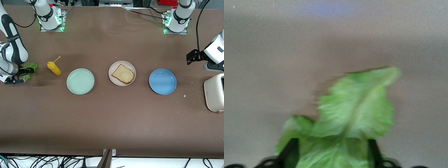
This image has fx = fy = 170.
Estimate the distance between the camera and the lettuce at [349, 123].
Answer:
roughly 14.7 centimeters
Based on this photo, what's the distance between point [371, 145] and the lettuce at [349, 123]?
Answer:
roughly 2.6 centimeters
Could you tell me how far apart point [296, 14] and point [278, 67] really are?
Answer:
roughly 4.6 centimeters
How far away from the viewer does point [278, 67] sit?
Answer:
roughly 14.7 centimeters
